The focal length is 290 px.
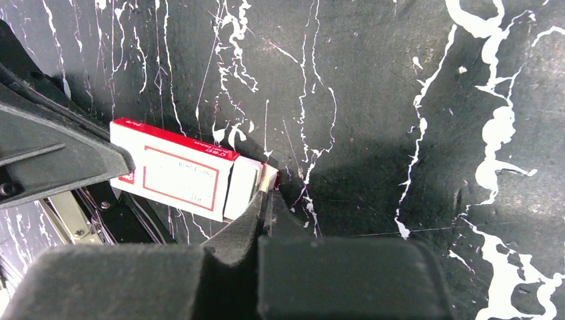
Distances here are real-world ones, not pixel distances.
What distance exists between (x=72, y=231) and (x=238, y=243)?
0.247 meters

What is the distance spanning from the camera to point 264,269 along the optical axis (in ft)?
0.107

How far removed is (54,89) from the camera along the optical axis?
16.7cm

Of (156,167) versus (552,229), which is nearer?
(552,229)

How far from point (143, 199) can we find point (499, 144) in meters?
0.220

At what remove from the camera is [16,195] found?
0.156 metres

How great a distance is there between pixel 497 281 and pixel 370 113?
0.260ft

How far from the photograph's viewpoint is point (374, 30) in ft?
0.353

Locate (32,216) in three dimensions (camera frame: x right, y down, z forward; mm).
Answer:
(-336, 72, 383)

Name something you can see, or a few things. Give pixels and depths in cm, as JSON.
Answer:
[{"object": "red label", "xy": [180, 175], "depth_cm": 15.1}]

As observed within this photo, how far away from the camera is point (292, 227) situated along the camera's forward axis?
0.305 feet

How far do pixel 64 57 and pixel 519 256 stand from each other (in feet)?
1.034

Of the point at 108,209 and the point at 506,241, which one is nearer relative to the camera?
the point at 506,241

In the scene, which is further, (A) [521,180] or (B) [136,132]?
(B) [136,132]

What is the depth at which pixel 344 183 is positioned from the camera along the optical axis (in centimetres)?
13.1

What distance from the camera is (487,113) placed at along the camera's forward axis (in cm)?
9.6

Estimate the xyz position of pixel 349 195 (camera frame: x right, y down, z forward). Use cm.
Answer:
(3.0, 1.5, 13.1)

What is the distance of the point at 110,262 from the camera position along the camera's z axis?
3.2cm
